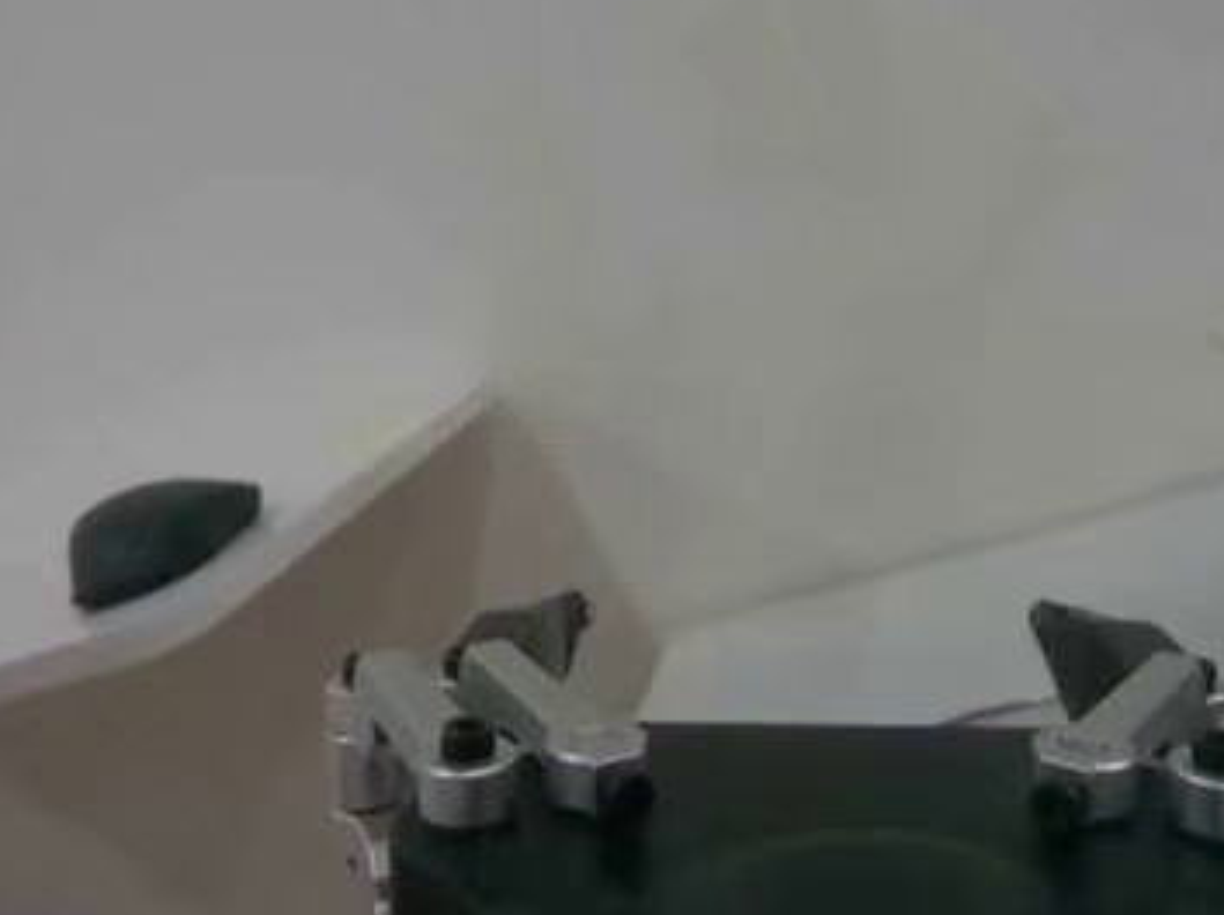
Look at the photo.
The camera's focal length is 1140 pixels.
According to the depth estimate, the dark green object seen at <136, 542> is 51.8 cm from the camera.
